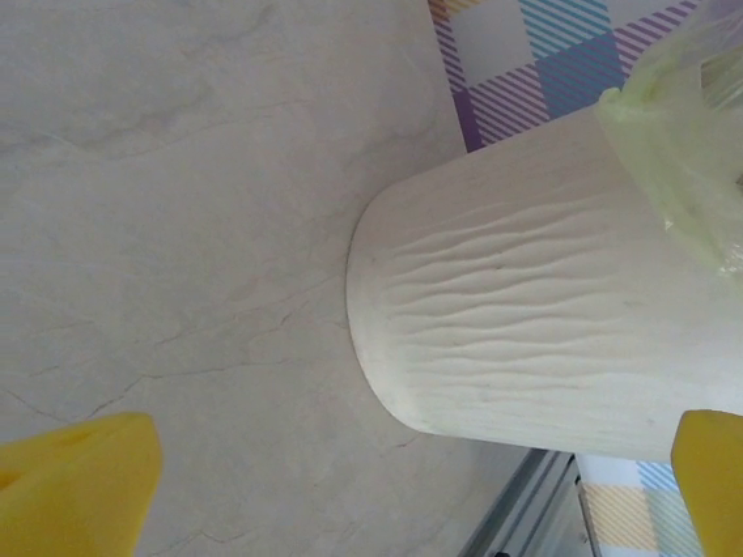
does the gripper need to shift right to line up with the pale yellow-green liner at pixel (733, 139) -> Yes
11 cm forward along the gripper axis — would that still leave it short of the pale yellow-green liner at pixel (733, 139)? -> Yes
